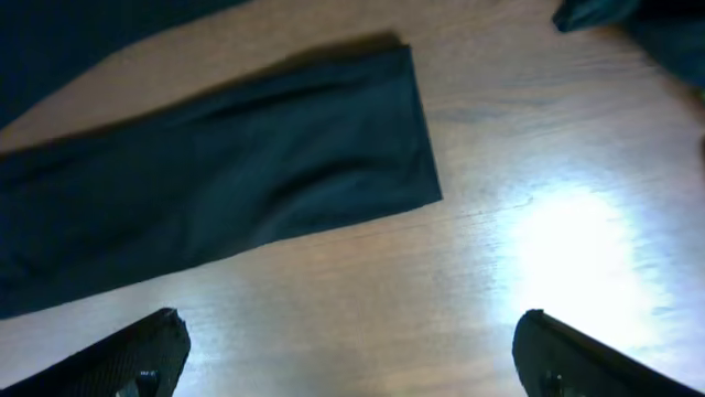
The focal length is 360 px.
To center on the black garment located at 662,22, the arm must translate right.
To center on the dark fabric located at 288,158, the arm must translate left.
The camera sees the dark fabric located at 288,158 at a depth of 28 cm.
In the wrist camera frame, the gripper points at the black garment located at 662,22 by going up.
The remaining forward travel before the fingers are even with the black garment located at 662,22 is 14 cm.
